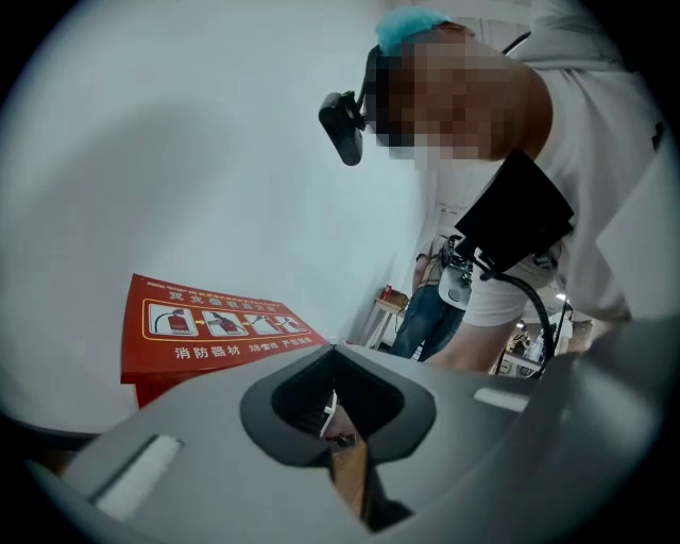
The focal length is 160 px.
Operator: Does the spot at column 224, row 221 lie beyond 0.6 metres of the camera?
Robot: no
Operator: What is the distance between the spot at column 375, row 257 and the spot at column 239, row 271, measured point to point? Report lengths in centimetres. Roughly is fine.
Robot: 79
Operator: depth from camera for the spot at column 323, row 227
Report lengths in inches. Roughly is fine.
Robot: 20
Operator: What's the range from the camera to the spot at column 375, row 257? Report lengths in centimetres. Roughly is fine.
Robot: 97
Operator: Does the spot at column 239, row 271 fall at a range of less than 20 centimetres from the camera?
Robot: no
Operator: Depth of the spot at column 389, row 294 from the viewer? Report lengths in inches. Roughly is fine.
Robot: 52
